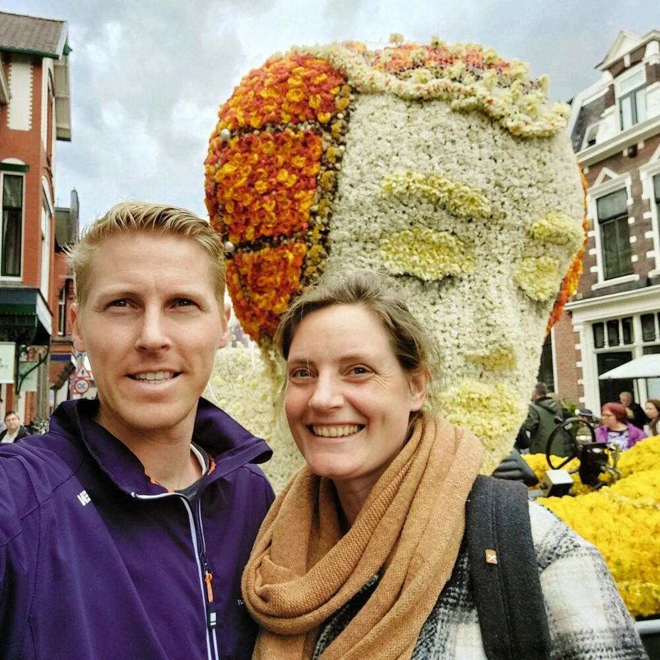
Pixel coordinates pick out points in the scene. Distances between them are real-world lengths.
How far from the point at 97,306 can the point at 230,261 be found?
4.42ft

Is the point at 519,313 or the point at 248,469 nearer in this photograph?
the point at 248,469

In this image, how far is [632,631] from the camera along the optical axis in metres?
1.10

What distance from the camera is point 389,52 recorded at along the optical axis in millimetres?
2465

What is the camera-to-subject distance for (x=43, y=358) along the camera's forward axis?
46.3 feet

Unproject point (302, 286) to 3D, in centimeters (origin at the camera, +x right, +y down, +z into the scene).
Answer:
(-11, -18, 248)

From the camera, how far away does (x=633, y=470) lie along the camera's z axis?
10.3ft

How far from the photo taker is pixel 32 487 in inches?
42.3

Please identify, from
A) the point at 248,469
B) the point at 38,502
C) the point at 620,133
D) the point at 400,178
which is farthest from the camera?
the point at 620,133

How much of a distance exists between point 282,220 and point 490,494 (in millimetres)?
1523

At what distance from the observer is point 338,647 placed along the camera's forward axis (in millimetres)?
1154

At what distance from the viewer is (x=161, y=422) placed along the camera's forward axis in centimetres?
129

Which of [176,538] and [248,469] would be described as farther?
[248,469]

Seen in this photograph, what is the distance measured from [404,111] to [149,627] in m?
2.01

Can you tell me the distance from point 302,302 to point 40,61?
1429 centimetres

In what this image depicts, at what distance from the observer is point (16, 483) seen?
1063 mm

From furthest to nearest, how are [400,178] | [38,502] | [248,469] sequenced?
1. [400,178]
2. [248,469]
3. [38,502]

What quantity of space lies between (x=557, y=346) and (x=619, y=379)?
5.41 feet

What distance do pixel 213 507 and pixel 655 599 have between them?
5.51 ft

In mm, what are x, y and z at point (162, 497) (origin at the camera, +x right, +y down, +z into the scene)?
(-344, 344, 1225)

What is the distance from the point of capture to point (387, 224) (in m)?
2.36

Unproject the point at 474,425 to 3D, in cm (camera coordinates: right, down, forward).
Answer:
(58, 38, 238)

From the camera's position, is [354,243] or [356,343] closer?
[356,343]
